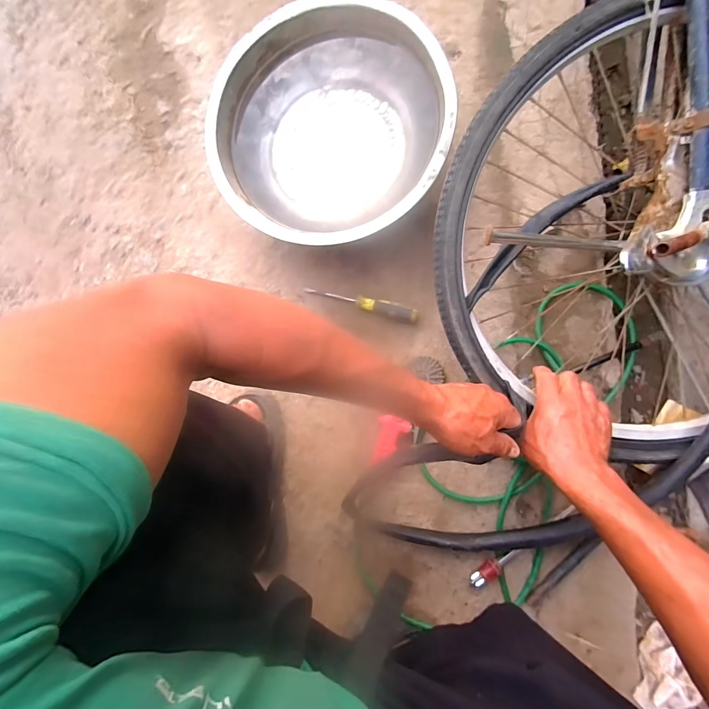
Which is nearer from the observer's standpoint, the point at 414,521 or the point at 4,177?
the point at 414,521

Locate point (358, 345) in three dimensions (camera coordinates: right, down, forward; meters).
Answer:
(0.005, -0.008, 0.312)

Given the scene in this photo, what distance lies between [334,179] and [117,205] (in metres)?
0.447

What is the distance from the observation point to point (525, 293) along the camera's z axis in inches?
22.50

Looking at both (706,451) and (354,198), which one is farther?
(354,198)

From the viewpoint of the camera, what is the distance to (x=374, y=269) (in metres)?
0.605

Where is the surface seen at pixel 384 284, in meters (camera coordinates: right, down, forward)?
(0.052, -0.118, 0.605)

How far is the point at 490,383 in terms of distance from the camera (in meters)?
0.451

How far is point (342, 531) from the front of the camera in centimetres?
59.3

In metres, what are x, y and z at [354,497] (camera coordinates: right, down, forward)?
(0.001, 0.232, 0.584)

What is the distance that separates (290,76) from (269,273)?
0.332 metres

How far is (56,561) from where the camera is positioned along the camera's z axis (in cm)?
13.9

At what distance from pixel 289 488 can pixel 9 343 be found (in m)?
0.505

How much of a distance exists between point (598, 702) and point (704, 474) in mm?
426

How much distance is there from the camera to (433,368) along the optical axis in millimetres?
543

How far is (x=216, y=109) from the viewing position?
0.579 m

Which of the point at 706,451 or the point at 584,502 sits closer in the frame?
the point at 584,502

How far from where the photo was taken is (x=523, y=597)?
20.87 inches

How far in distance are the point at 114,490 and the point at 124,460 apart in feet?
0.043

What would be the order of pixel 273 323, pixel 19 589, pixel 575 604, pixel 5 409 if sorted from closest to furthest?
pixel 19 589, pixel 5 409, pixel 273 323, pixel 575 604

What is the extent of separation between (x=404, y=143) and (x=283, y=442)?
0.538 metres

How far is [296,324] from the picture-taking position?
0.284 meters

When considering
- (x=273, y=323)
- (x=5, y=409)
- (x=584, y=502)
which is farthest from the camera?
(x=584, y=502)
